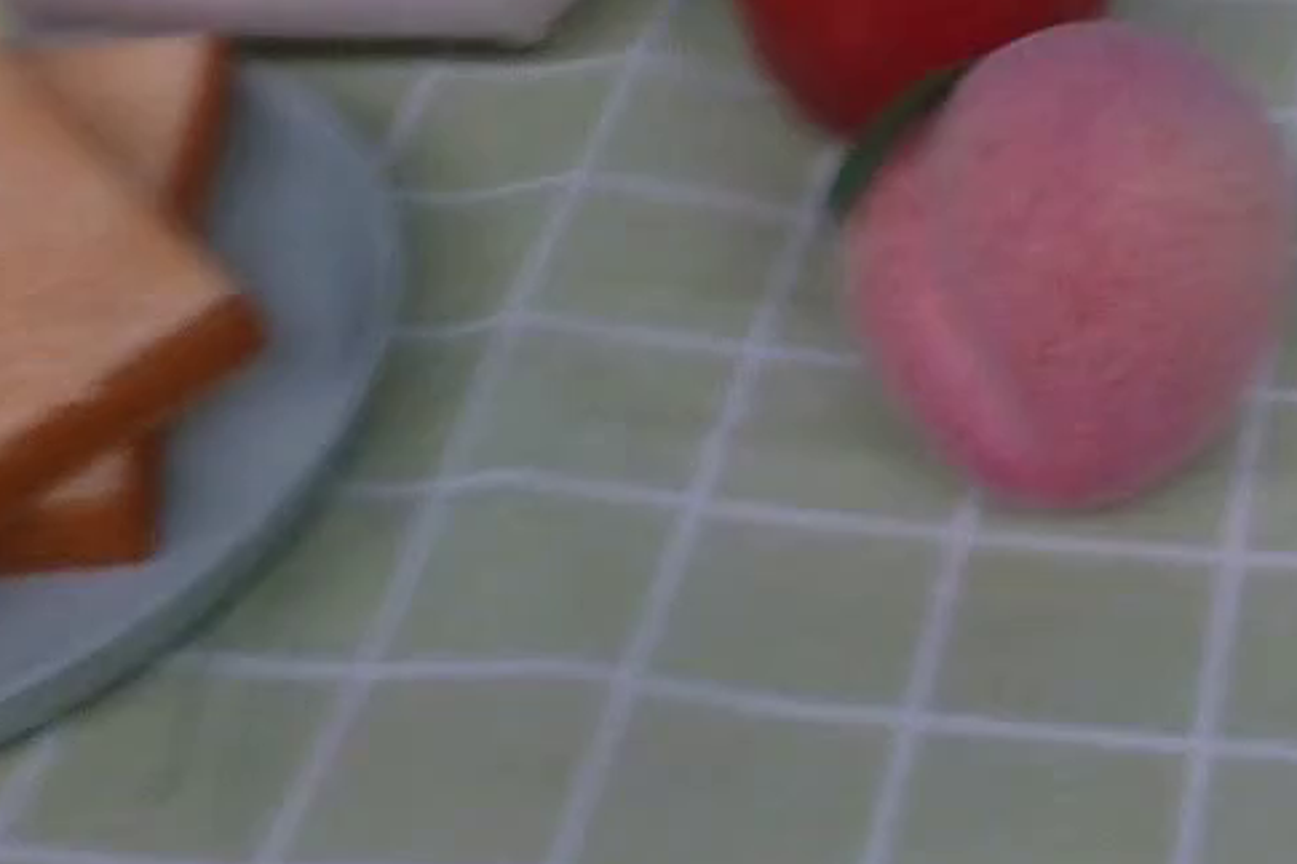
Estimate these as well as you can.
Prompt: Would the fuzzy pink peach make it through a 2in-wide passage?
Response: no

